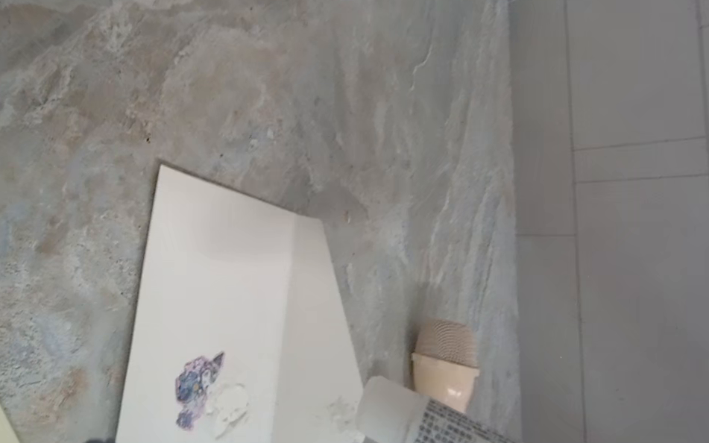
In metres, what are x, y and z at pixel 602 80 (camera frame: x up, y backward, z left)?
(0.162, -0.680, -0.286)

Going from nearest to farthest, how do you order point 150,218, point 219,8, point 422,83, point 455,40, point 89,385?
1. point 89,385
2. point 150,218
3. point 219,8
4. point 422,83
5. point 455,40

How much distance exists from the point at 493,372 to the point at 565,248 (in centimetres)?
19.3

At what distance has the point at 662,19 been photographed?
25.58 inches

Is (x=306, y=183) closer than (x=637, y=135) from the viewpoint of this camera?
Yes

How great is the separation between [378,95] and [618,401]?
458mm

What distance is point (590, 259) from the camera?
2.240 feet

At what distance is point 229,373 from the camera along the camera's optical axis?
11.00 inches

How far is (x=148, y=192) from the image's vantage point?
23.6 centimetres

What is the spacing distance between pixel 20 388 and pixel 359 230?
0.829 feet

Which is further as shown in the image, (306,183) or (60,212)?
(306,183)

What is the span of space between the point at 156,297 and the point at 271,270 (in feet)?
0.280

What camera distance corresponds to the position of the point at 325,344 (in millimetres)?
352

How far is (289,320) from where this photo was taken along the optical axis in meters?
0.323

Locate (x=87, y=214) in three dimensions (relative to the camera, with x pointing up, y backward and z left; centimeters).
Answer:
(0.2, -20.9, 12.2)

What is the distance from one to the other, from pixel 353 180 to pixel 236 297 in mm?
139

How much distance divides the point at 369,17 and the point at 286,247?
19.9 centimetres

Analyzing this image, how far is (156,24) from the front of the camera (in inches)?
9.43

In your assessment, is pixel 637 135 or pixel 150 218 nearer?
pixel 150 218

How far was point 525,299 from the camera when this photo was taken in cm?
71.9

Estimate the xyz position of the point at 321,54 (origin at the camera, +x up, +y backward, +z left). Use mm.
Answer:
(112, -357, 26)

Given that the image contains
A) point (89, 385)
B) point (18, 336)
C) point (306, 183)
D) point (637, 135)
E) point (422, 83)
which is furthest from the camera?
point (637, 135)

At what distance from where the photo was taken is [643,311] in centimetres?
65.5
